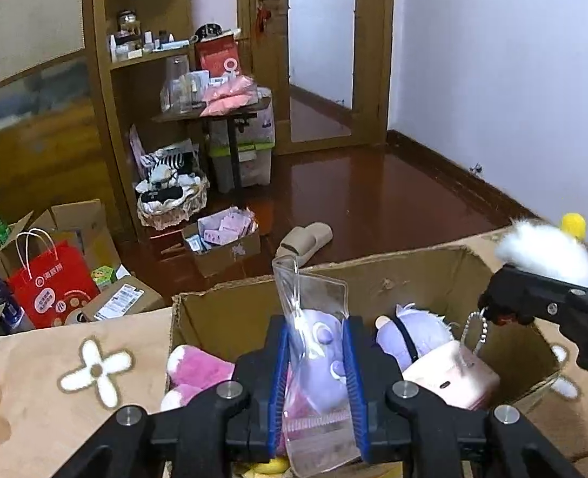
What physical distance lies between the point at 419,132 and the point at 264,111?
39.43 inches

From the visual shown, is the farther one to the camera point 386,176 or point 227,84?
point 386,176

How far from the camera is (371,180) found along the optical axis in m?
1.690

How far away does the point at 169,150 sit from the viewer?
120.7cm

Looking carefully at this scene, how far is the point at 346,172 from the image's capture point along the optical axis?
1763 millimetres

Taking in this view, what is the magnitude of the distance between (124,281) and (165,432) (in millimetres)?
828

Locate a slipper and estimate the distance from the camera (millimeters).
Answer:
[308,238], 1109 millimeters

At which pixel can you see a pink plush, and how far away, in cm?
(191, 369), 15.1 cm

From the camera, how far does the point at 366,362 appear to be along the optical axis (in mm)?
93

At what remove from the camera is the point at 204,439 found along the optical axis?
6.1cm

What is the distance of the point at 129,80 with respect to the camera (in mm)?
1080

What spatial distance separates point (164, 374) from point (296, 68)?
1.809 meters

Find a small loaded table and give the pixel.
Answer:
(234, 113)

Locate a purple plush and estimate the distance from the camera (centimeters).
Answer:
[315, 363], 11.4 centimeters

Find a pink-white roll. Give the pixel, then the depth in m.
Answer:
[450, 373], 0.184 m

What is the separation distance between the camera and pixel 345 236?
1.282 m

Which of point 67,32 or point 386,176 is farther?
point 386,176

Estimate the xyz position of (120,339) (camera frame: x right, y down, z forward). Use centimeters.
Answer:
(-19.3, 10.9, 32.1)

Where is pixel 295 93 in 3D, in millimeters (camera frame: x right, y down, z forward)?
(-1, -838, 1804)

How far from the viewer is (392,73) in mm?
1901

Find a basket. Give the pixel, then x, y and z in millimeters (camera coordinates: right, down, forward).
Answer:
(169,195), at (-434, -151, 1104)

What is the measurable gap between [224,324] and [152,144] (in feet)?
4.108

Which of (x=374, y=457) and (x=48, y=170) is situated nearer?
(x=374, y=457)
